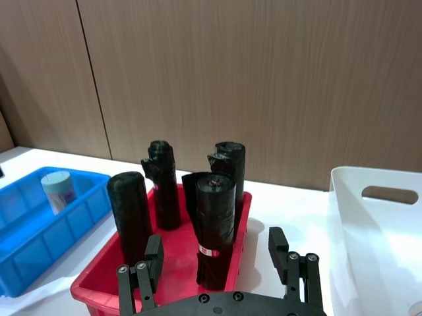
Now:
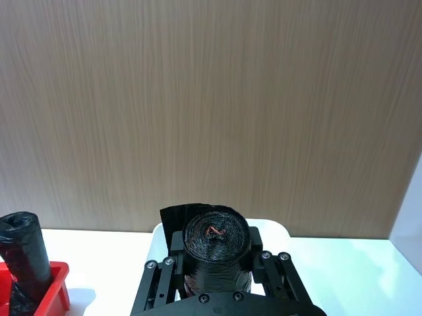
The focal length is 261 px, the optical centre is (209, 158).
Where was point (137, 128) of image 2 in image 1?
[307, 84]
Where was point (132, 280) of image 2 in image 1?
[292, 220]
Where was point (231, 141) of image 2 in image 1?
[408, 97]
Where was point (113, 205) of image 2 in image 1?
[268, 158]
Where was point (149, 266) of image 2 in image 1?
on the gripper
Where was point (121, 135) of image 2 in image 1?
[290, 90]
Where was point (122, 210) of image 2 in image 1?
[275, 163]
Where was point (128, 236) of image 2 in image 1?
[278, 187]
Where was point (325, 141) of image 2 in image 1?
out of view
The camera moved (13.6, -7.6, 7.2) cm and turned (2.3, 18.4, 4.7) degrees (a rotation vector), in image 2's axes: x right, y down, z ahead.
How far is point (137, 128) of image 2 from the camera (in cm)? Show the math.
Match in image 1: (307, 84)
Lens distortion: small
With the camera's turn undone = (307, 84) rotated by (-2.3, -18.4, -4.7) degrees = (213, 95)
Parallax in x = 213 - 137 = 76 px
Pixels from centre = 213 - 209 = 4 px
Depth = (focal length × move right - pixels from centre × move ahead) / parallax = (261 × 13.6 - 4 × 7.2) / 76 = (3549.6 - 28.8) / 76 = 3520.8 / 76 = 46.3 cm
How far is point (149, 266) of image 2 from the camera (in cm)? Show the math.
Match in image 1: it moves with the camera, so can't triangulate
Depth by eye ≈ 13.8 cm
